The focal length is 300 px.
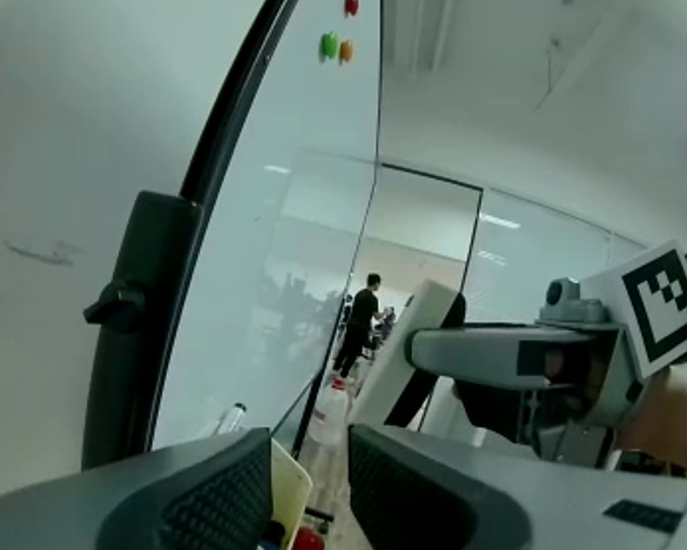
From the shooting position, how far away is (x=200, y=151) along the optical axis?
147 mm

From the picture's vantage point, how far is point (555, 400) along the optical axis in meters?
0.17

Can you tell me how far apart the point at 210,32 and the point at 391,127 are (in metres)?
2.65

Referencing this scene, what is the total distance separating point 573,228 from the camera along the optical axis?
7.229ft

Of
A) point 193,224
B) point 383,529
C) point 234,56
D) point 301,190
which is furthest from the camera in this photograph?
point 301,190

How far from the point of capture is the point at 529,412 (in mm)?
193

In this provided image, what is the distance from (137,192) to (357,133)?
558 millimetres

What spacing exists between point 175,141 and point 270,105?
92 millimetres

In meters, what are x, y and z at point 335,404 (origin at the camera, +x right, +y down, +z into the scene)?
(-0.046, 1.017, 2.227)

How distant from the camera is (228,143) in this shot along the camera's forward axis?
15.8cm

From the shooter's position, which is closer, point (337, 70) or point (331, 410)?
point (337, 70)

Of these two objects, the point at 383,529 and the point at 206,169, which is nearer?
the point at 383,529

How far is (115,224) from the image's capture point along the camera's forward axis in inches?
4.40

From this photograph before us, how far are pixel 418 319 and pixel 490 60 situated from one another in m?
3.06

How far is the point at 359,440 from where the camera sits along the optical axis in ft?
0.30

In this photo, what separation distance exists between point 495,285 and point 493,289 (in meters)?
0.04

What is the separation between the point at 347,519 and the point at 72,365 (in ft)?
5.92

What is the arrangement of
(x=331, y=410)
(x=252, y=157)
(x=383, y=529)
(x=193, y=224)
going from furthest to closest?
1. (x=331, y=410)
2. (x=252, y=157)
3. (x=193, y=224)
4. (x=383, y=529)

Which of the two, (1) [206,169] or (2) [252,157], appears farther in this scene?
(2) [252,157]

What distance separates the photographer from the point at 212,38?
12.8cm

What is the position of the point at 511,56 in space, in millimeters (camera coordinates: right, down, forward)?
(1477, -1843, 2110)

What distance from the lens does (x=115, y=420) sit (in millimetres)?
114

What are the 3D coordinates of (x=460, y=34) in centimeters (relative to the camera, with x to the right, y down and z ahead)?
(101.6, -197.0, 206.3)
